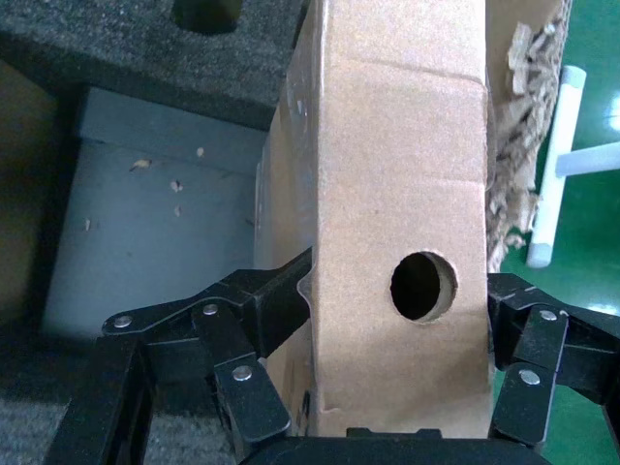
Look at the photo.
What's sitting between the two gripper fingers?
A brown cardboard piece
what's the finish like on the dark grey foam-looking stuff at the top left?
Rough and speckled
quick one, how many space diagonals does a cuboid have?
A cuboid has four space diagonals.
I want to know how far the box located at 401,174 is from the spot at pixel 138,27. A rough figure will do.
10 inches
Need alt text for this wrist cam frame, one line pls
A black two-fingered gripper holds a brown cardboard piece with a round hole in it, above a green floor and a grey surface.
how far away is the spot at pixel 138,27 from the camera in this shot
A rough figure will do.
11 inches
